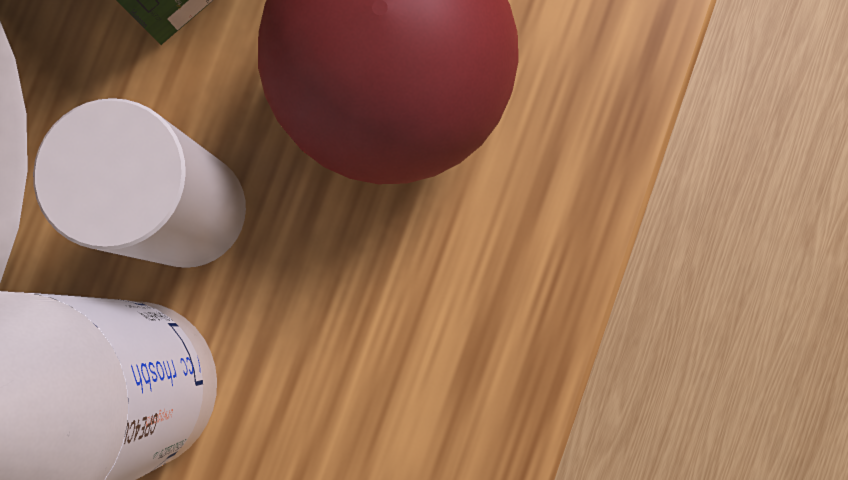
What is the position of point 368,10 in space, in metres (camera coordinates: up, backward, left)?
(0.050, -0.189, 0.012)

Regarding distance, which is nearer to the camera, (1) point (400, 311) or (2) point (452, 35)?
(2) point (452, 35)

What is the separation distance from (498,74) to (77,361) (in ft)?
0.37

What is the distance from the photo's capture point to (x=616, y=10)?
10.10 inches

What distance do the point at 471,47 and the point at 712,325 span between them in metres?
0.94

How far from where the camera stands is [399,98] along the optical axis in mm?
193

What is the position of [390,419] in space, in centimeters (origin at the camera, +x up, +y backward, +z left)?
(-5.1, -24.6, 1.0)

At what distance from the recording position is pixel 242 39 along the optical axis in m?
0.26

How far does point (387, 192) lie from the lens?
252mm

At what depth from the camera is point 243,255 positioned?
0.824 feet

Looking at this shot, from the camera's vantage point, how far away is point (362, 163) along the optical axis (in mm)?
207

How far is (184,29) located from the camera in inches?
10.17

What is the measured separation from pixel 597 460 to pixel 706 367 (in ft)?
0.57

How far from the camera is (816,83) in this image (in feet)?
3.55

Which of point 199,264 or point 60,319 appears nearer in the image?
point 60,319

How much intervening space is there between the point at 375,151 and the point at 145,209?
2.11 inches

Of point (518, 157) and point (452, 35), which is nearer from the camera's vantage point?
point (452, 35)
